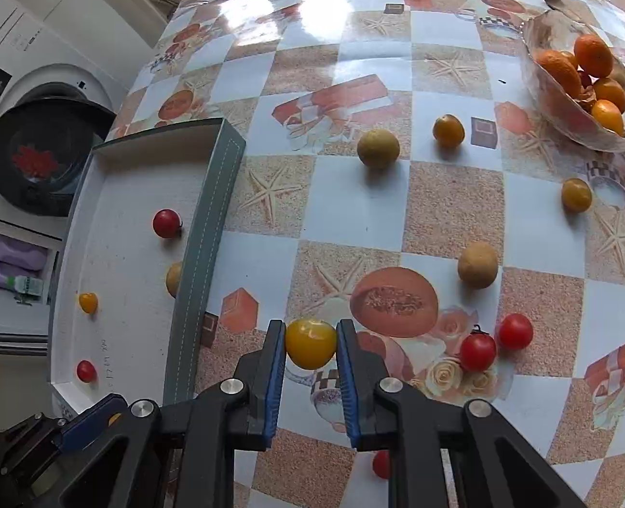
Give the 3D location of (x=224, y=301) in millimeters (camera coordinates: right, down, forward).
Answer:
(-63, 34, 204)

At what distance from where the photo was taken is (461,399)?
0.143 meters

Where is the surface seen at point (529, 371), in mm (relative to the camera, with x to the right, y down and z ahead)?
(131, 70, 133)

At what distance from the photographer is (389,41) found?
0.209m

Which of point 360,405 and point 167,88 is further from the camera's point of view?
point 167,88

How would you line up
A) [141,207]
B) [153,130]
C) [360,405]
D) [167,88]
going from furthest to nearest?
[167,88], [141,207], [153,130], [360,405]

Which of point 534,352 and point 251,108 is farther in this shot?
point 251,108

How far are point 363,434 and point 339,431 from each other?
0.380 feet

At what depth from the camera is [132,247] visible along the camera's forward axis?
9.48 inches

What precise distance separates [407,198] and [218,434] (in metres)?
0.166

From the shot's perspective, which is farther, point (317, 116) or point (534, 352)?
point (317, 116)

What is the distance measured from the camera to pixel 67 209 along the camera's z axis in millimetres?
683

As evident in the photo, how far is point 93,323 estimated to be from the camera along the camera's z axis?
242 millimetres

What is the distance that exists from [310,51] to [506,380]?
1.004 feet

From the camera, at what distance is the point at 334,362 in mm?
171

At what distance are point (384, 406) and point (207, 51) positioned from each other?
0.390m

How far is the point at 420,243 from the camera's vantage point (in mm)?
171

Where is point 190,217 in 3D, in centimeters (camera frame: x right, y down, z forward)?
(-9.9, -3.0, 22.6)

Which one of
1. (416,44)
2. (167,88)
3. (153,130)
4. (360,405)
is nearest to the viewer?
(360,405)

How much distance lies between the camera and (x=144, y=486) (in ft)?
0.146

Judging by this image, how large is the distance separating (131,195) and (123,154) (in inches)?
2.40

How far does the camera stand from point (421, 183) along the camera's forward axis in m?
0.178

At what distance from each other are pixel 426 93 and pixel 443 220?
4.07 inches
